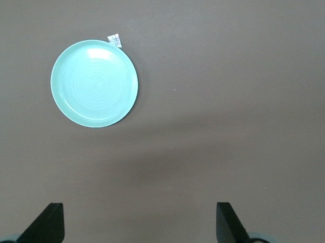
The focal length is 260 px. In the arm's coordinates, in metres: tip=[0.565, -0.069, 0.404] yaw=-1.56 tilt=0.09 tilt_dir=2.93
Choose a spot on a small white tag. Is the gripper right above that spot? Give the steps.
Small white tag: at (116, 39)
Going straight down, the gripper lands at: (156, 106)
Offset right in the image ≈ -0.080 m
Offset up in the image ≈ 0.145 m
Image right, in the arm's axes = (cos(yaw), sin(yaw)) = (cos(-1.56), sin(-1.56)) = (0.011, -1.000)
Image up, in the arm's axes = (-sin(yaw), cos(yaw)) = (1.000, 0.011)
Move = offset right × image right + offset up × image up = -0.080 × (0.011, -1.000) + 0.145 × (1.000, 0.011) = (0.144, 0.082) m
Goal = tip + move = (0.565, -0.069) + (0.144, 0.082) = (0.709, 0.013) m
Length of the move = √(0.144² + 0.082²) = 0.166 m
Lined up (within 0.02 m)? 0.166 ≥ 0.02, so no
